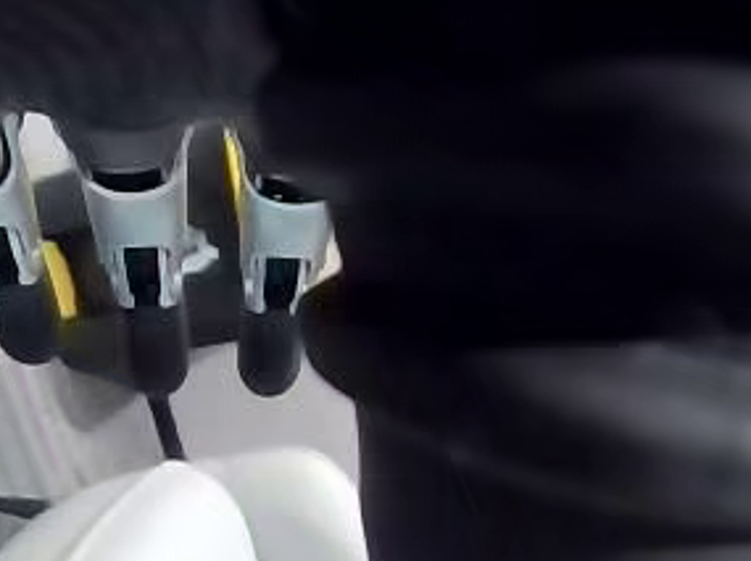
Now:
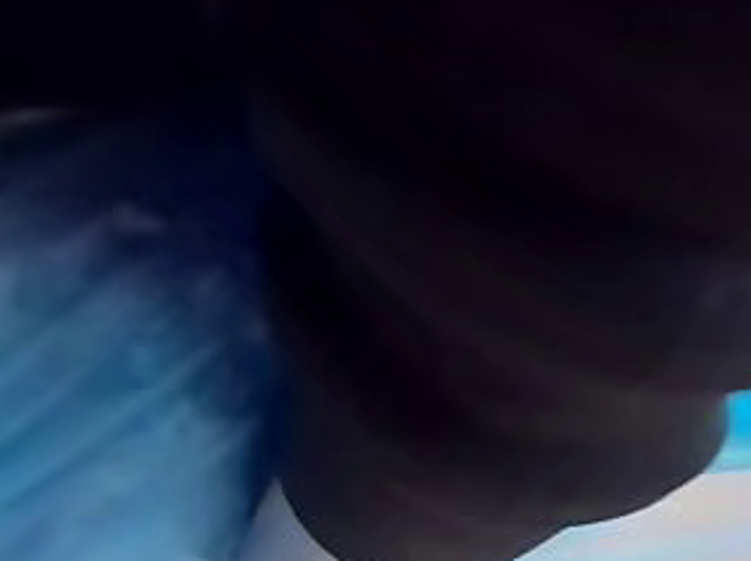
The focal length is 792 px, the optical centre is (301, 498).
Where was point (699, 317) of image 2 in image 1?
on the gripper
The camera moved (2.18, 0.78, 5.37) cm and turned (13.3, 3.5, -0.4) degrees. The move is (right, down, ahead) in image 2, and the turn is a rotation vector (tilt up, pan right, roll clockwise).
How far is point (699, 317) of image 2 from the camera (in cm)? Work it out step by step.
Same point in image 1: it moves with the camera, so can't triangulate
Depth by eye ≈ 6.7 cm
